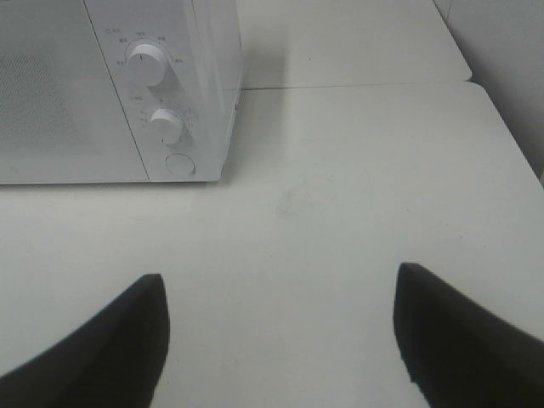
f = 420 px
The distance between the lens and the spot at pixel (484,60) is seventy-three centimetres.
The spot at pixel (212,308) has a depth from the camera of forty-two centimetres.
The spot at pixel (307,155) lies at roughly fifty-nine centimetres from the camera.
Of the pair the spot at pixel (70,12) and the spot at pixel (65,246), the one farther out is the spot at pixel (65,246).
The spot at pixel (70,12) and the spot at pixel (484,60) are sixty-four centimetres apart.
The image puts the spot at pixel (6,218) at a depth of fifty-two centimetres.
